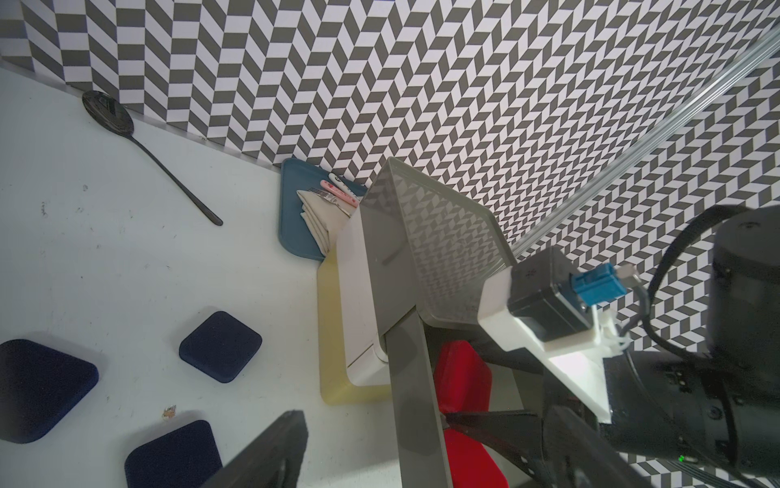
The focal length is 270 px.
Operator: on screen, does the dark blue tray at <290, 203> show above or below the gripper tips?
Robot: above
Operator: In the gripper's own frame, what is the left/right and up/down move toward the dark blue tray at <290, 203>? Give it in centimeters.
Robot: 20.4 cm left, 3.9 cm down
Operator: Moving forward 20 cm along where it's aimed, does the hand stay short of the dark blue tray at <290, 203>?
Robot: yep
